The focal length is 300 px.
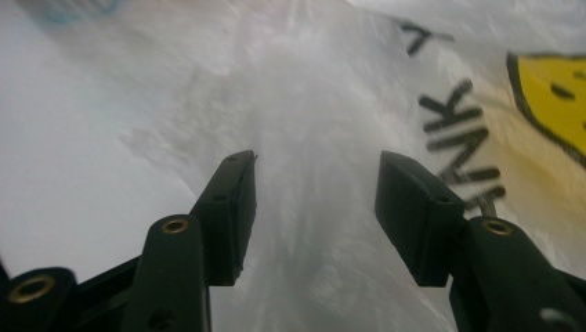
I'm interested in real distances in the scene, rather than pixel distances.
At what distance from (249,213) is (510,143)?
146mm

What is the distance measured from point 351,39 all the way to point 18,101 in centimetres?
20.0

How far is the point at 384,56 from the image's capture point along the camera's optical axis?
0.191m

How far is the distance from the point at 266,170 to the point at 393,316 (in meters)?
0.081

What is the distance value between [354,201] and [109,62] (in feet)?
0.550

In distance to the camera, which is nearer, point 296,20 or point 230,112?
point 230,112

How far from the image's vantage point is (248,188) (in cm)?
9.2

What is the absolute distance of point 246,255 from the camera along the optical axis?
12.3cm

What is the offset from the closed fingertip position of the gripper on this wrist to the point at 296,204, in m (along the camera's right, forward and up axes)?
(-0.007, 0.023, -0.011)

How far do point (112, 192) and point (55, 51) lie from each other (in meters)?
0.118

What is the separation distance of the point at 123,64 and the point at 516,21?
27.0 cm

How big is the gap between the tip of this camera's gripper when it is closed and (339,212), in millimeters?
29

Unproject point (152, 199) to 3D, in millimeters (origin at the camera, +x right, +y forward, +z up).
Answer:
(-63, 135, -15)

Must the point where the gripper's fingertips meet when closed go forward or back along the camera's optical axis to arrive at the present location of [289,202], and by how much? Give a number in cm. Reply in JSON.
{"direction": "forward", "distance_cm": 2.4}

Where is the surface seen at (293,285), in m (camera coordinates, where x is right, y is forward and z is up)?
(0.000, 0.117, -0.047)

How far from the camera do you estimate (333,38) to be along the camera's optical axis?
20.0cm

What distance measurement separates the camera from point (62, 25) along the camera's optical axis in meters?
0.202

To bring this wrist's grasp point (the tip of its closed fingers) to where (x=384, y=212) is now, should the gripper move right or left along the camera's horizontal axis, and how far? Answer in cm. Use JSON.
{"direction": "right", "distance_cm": 2.0}

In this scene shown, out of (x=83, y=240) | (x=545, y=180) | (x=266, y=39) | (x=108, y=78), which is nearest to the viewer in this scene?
(x=83, y=240)

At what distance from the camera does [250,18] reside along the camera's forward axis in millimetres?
211

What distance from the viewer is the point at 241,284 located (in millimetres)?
117

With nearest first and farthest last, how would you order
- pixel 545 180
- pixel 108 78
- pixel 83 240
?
pixel 83 240, pixel 545 180, pixel 108 78

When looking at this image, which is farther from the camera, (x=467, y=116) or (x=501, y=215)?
(x=467, y=116)

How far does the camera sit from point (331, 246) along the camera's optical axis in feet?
0.412

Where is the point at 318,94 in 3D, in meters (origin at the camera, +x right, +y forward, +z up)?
(0.015, 0.172, 0.041)

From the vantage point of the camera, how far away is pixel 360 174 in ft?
0.476

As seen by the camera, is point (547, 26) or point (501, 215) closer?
point (501, 215)
